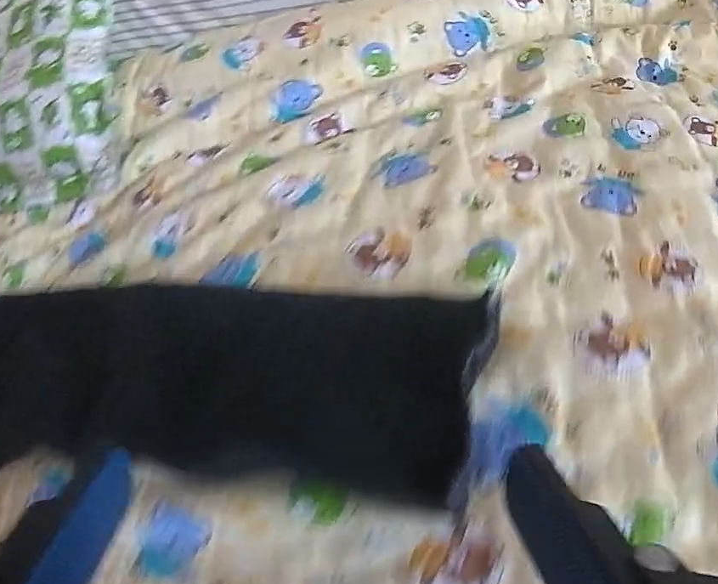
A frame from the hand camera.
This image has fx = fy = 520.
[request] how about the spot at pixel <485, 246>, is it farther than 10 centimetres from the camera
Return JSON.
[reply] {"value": true}
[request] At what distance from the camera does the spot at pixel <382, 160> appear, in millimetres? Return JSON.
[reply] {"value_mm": 297}
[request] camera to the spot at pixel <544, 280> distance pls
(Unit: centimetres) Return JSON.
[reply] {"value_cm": 22.1}
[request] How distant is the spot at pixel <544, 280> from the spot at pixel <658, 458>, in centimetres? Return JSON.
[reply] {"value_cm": 9.2}
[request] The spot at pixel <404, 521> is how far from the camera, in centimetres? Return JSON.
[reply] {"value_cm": 17.4}
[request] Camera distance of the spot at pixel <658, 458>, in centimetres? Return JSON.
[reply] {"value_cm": 16.2}
